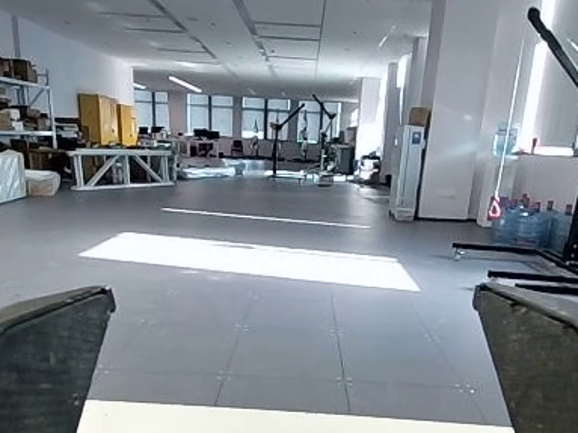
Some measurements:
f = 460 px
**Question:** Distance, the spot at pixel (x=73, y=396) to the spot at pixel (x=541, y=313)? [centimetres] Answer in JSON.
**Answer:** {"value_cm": 8.1}

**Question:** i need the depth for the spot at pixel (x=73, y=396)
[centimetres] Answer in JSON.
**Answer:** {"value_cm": 7.8}

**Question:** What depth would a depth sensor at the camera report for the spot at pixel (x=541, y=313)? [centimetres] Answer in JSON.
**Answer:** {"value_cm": 7.5}

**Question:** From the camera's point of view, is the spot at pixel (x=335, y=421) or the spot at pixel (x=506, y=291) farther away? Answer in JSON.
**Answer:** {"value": "spot at pixel (x=335, y=421)"}

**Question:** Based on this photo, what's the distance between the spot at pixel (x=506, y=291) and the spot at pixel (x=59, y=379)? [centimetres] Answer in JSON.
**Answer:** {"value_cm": 8.2}

